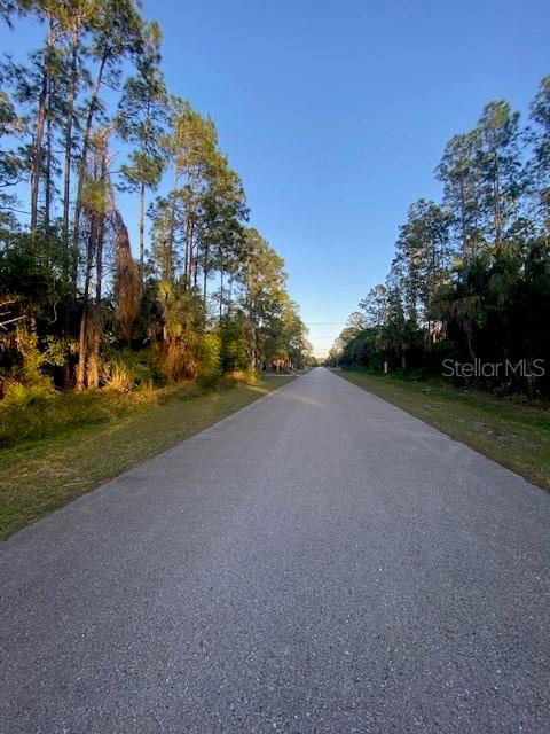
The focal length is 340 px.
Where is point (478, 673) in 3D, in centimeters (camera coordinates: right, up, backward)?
(99, -150, -167)

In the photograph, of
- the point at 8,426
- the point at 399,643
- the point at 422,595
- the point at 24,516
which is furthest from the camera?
the point at 8,426

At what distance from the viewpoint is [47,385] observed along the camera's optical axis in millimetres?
10734

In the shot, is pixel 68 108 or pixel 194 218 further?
pixel 194 218

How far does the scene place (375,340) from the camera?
1535 inches

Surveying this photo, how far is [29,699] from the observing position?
1.53m

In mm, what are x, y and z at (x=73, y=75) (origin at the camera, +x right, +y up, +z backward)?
(-7893, 11447, -13422)

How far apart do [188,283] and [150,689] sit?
1854cm

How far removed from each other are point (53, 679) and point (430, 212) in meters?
34.8

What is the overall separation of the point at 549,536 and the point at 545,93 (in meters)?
22.3

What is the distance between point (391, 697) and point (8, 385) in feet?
39.1

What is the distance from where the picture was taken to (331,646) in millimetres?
1848

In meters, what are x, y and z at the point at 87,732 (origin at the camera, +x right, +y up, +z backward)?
(-0.76, -1.48, -1.39)

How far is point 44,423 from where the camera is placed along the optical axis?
812cm

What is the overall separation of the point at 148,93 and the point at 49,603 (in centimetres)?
1930

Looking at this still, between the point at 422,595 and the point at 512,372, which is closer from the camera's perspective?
the point at 422,595

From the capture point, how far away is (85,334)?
13.0 meters

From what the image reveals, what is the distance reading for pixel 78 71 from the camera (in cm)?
1359

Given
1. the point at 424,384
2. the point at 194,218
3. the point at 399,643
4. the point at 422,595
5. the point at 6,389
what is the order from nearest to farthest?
the point at 399,643, the point at 422,595, the point at 6,389, the point at 194,218, the point at 424,384

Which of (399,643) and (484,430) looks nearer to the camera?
(399,643)

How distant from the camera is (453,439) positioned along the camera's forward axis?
23.0 ft

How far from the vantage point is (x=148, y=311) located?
15.8 meters

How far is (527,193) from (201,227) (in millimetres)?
18848
